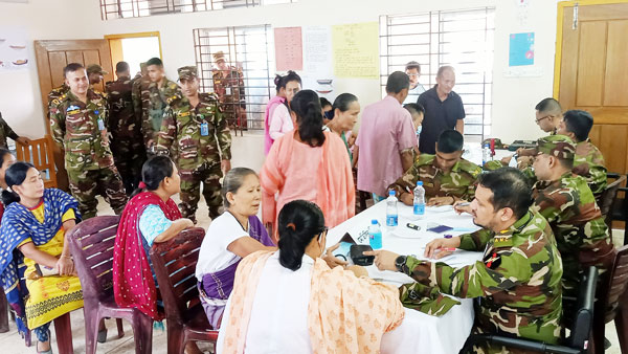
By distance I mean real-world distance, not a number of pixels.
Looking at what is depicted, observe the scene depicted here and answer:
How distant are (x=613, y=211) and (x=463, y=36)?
2.26 m

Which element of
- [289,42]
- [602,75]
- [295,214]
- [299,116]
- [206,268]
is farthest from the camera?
[289,42]

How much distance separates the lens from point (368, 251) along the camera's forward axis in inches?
89.6

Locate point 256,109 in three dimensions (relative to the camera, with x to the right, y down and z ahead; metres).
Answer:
(-0.71, -0.84, 6.44)

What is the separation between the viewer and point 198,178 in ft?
16.3

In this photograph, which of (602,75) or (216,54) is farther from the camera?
(216,54)

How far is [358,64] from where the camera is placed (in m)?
5.61

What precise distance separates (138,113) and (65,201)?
3.15 metres

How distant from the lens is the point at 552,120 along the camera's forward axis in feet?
14.1

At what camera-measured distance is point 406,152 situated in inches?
152

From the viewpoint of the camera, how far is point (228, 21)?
6227mm

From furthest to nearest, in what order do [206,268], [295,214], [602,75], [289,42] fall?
[289,42] → [602,75] → [206,268] → [295,214]

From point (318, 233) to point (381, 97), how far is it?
394 cm

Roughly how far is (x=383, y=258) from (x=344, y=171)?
1.01 m

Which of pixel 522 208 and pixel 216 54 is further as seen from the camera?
pixel 216 54

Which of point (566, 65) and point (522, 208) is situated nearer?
point (522, 208)

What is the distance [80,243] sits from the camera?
8.41 ft

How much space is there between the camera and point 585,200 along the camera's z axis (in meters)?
2.45

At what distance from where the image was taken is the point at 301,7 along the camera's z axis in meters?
5.78

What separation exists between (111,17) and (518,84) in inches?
212

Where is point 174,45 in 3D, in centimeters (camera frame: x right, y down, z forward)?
(-178, -167, 661)

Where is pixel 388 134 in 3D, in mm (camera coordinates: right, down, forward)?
(560, -317, 3883)

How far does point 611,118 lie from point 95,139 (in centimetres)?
477
